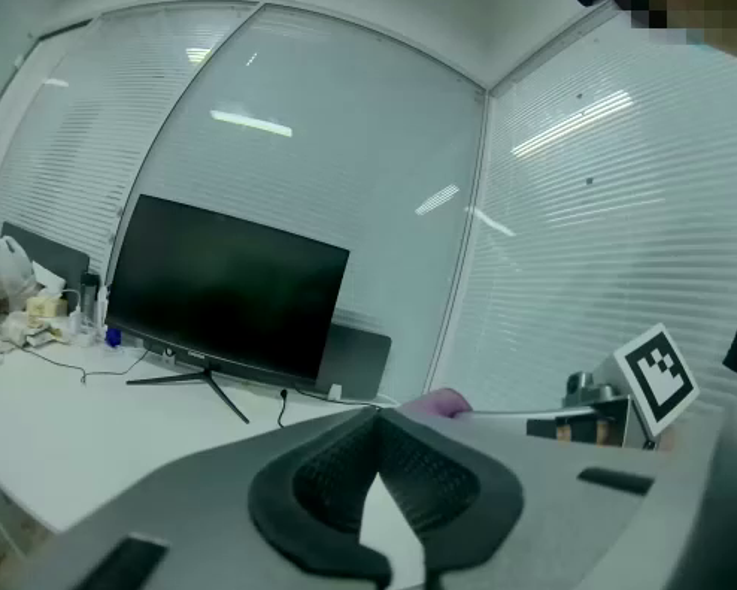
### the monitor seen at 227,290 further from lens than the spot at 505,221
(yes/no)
no

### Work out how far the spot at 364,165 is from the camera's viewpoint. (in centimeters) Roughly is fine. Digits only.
76

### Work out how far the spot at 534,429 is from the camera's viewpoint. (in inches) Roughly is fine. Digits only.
5

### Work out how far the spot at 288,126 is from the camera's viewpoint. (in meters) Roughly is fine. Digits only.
0.69

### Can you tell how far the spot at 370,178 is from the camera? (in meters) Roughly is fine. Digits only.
0.77

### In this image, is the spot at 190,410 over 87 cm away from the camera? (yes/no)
no

